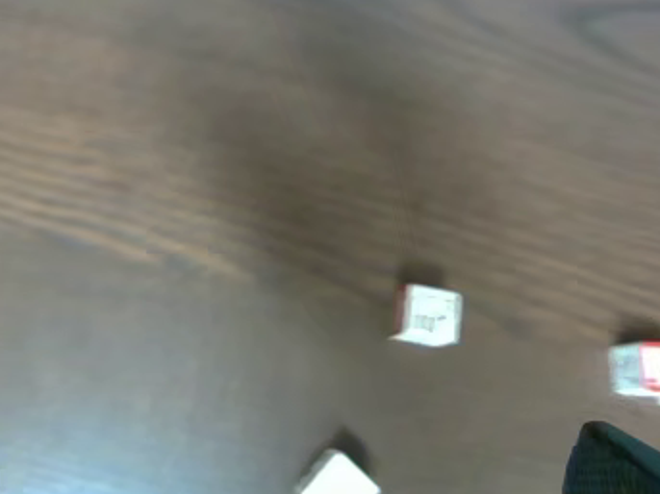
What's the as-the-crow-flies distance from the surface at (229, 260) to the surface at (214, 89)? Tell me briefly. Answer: 0.118 m or so.
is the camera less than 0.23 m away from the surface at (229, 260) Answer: no
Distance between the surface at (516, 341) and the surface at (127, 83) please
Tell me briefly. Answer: Looks like 0.304 m.
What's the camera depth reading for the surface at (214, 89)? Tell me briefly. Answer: Roughly 0.413 m from the viewpoint.
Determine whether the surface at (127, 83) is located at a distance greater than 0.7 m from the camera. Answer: no
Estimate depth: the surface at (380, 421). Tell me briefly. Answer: That's 0.382 m.
